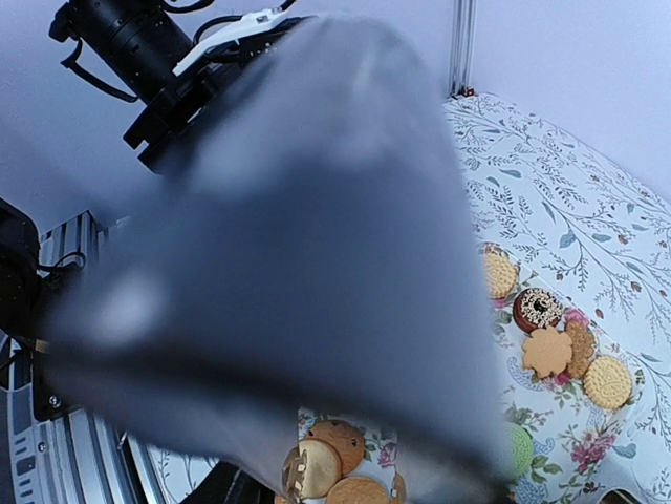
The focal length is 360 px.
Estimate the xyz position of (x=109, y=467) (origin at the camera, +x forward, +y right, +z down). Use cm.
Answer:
(21.1, -18.4, 17.6)

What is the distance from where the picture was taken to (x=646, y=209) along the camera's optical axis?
0.372 meters

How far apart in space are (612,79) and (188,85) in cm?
57.7

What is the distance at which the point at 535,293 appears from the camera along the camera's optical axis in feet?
0.920

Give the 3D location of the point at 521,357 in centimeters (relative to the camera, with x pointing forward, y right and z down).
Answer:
(25.8, 15.1, 8.8)

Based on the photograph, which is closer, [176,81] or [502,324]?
[176,81]

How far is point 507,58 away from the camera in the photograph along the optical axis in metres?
0.547

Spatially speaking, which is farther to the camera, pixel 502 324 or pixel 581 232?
pixel 581 232

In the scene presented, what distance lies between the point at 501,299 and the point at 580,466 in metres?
0.162

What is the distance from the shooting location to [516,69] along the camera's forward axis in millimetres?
546

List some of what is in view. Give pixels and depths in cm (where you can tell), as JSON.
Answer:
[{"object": "blurred grey mass", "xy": [315, 242]}, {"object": "leaf-shaped cookie", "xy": [547, 351], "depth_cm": 24.2}, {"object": "dark sprinkled cookie", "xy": [538, 309], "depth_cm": 27.0}]

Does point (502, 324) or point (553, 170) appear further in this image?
point (553, 170)

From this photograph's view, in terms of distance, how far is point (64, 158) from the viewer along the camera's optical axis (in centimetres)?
38.5

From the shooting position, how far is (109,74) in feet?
1.183

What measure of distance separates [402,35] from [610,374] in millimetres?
590

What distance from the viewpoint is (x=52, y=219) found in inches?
16.61

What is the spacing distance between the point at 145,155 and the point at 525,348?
0.325 meters

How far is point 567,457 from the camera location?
195 millimetres
